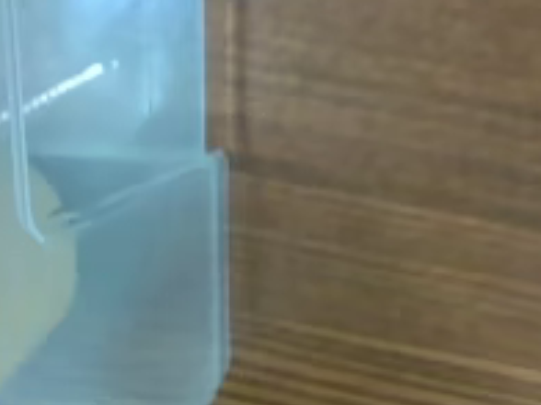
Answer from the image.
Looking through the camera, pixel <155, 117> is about 0.21 metres away.
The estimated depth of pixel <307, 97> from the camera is 0.21 metres.
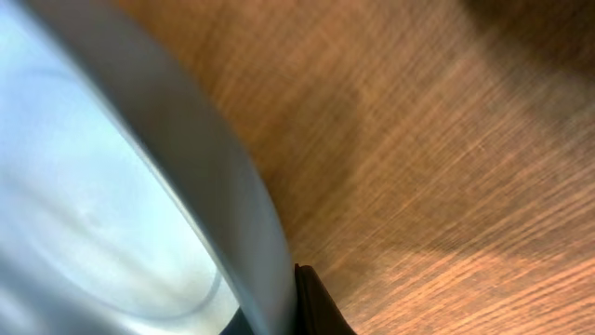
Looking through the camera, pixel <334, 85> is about 0.09 metres away.
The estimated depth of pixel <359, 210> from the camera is 0.10 metres.
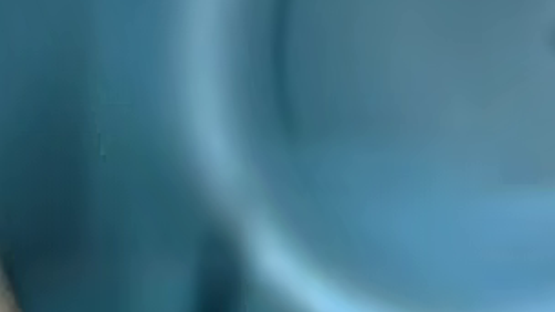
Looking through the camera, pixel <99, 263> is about 0.13 metres away.
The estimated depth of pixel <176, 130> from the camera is 0.12 metres.
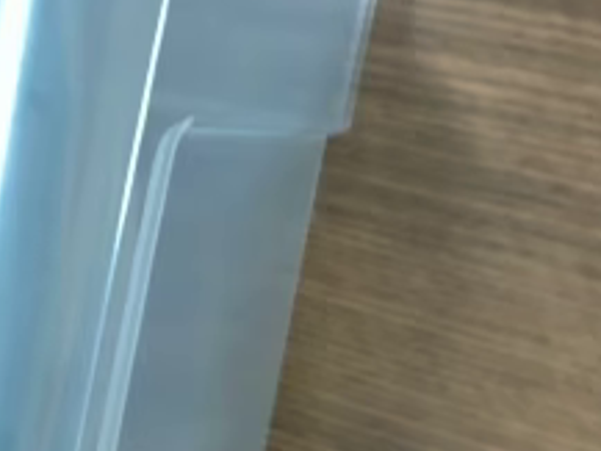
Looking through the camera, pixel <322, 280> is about 0.20 metres away.
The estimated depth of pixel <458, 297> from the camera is 0.19 metres.
